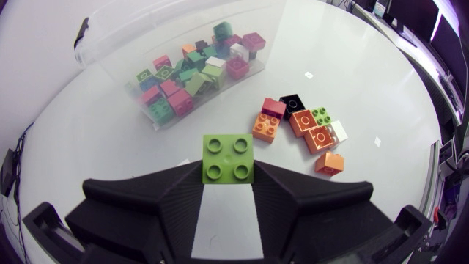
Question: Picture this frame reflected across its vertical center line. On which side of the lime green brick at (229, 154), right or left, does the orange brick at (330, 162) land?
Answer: Left.

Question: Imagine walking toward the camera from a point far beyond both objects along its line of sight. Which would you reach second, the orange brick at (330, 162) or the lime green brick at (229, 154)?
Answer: The lime green brick.

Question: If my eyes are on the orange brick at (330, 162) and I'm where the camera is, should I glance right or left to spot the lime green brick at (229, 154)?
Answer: Left.

